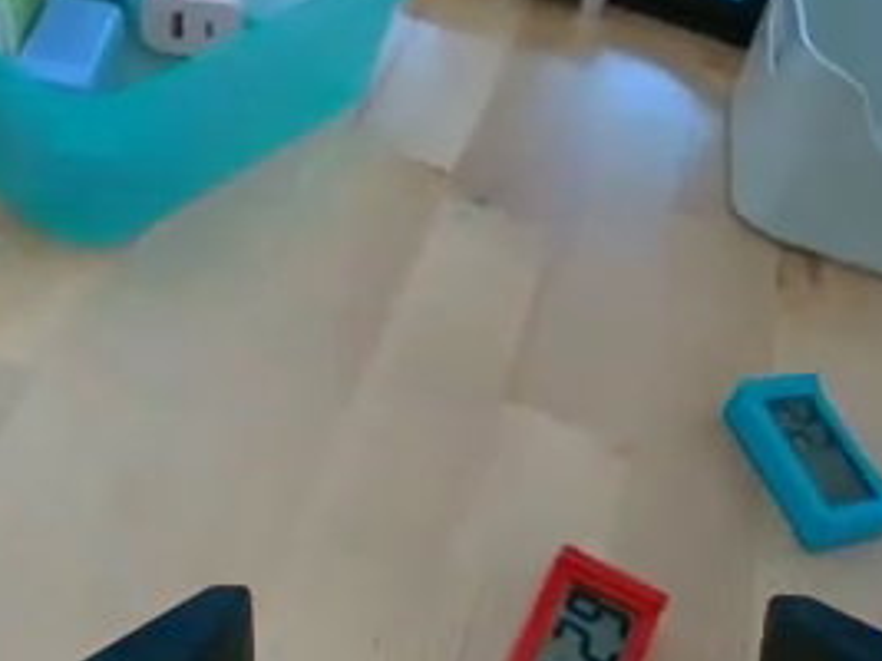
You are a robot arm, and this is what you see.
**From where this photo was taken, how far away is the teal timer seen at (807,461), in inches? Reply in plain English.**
In this image, the depth of the teal timer seen at (807,461) is roughly 14.2 in.

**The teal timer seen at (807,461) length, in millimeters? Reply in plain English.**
The actual length of the teal timer seen at (807,461) is close to 66 mm.

